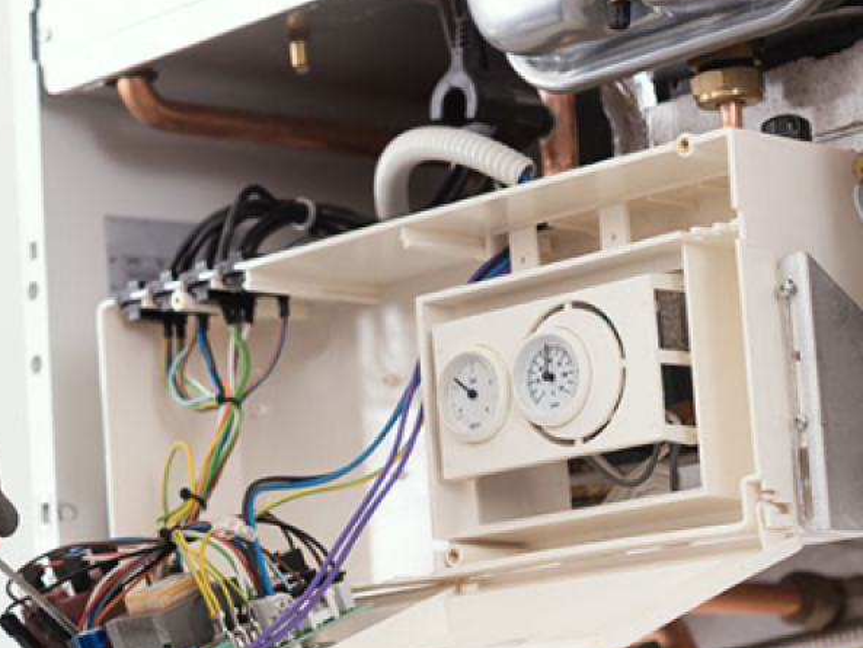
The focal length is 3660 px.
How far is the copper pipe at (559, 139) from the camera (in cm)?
174.7
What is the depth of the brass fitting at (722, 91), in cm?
161.0
